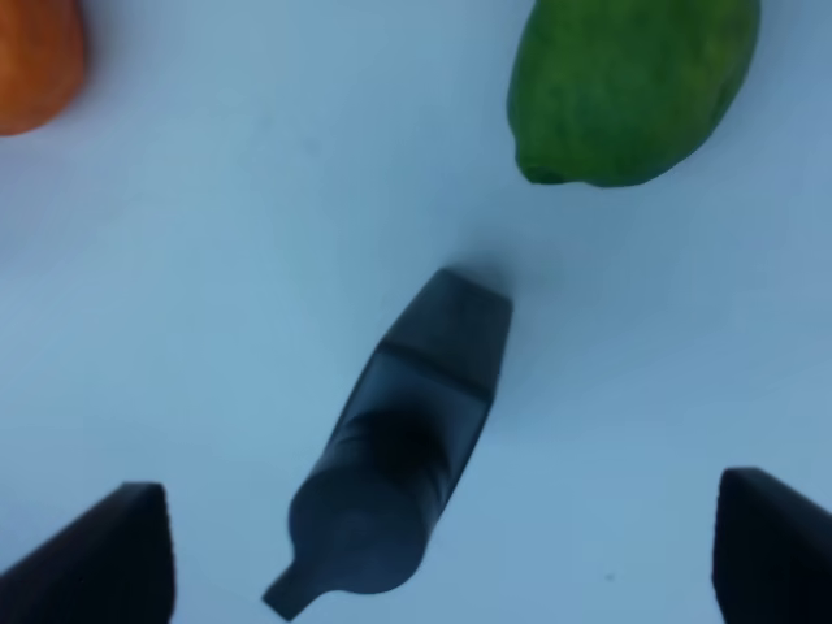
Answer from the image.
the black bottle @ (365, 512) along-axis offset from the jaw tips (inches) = 2.3
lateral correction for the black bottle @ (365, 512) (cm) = left: 1.6
